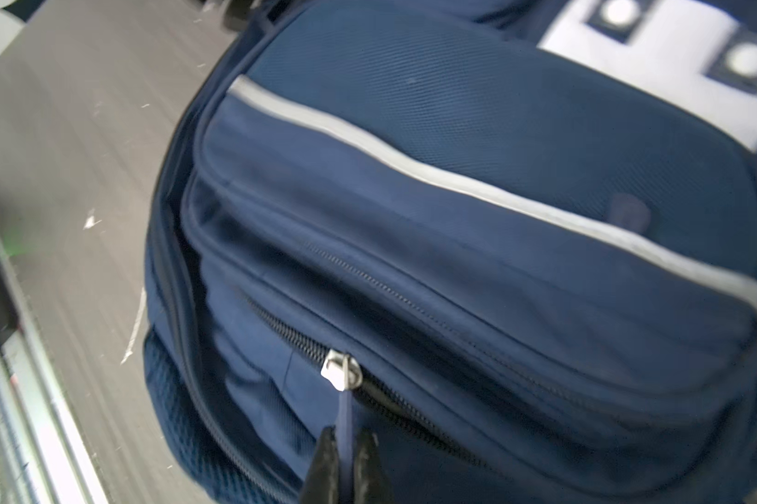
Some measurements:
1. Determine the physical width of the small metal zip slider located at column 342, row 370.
Measured across, the small metal zip slider located at column 342, row 370 comes to 0.016 m.
